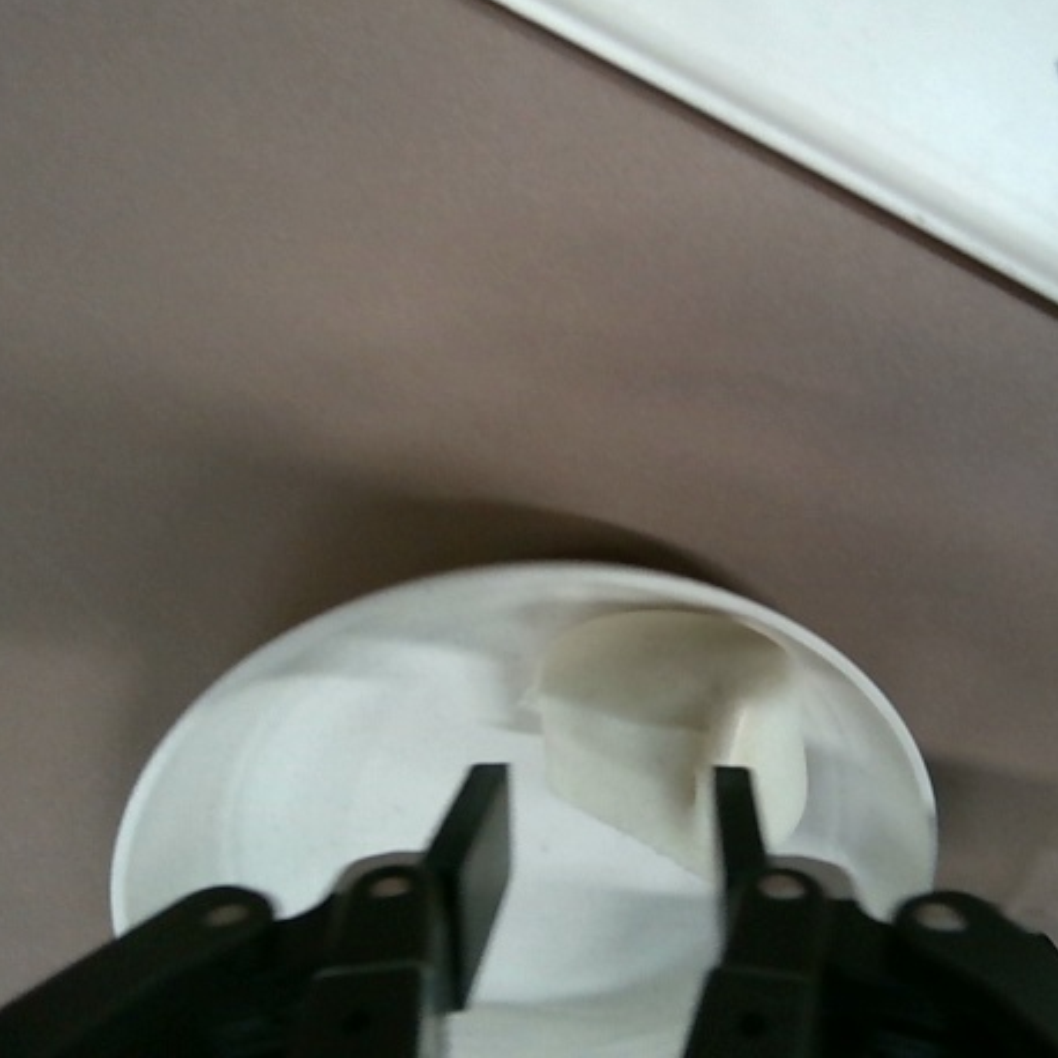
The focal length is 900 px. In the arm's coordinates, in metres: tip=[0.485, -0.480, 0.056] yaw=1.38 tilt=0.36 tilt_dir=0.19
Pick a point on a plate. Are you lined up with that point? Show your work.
Plate: pixel (319, 758)
Spot straight below the gripper: (594, 745)
Error right in the image ≈ -0.065 m
Error up in the image ≈ -0.015 m
Image right, in the arm's axes = (cos(yaw), sin(yaw)) = (cos(1.38), sin(1.38)) = (0.190, 0.982)
Image up, in the arm's axes = (-sin(yaw), cos(yaw)) = (-0.982, 0.190)
Move = error right × image right + error up × image up = -0.065 × (0.190, 0.982) + (-0.015) × (-0.982, 0.190) = (0.002, -0.067) m
Goal = tip + move = (0.485, -0.480) + (0.002, -0.067) = (0.487, -0.547) m
Distance to move = √(0.002² + (-0.067)²) = 0.067 m
Lined up (within 0.02 m)? 0.067 ≥ 0.02, so no
